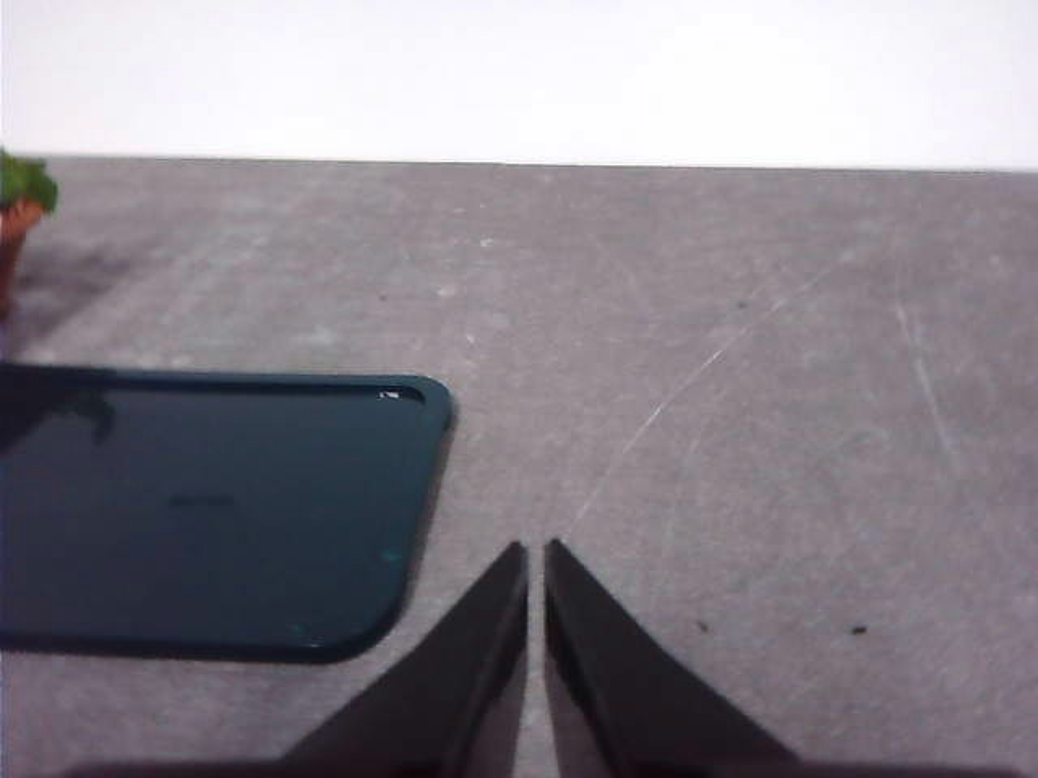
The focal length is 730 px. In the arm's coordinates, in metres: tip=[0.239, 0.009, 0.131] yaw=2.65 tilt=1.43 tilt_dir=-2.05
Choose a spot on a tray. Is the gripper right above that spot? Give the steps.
Tray: at (195, 504)
Going straight down, the gripper lands: below the picture
Gap right in the picture: about -0.144 m
Gap up in the picture: about 0.145 m
Picture right, in the arm's axes = (cos(yaw), sin(yaw)) = (cos(2.65), sin(2.65)) = (-0.882, 0.472)
Picture up, in the arm's axes = (-sin(yaw), cos(yaw)) = (-0.472, -0.882)
Move = gap right * picture right + gap up * picture up = -0.144 * (-0.882, 0.472) + 0.145 * (-0.472, -0.882) = (0.059, -0.196) m
New position = tip + move = (0.239, 0.009) + (0.059, -0.196) = (0.298, -0.187) m
Length of the move = sqrt(0.059^2 + (-0.196)^2) = 0.205 m
Lined up (within 0.02 m)? 0.205 >= 0.02, so no
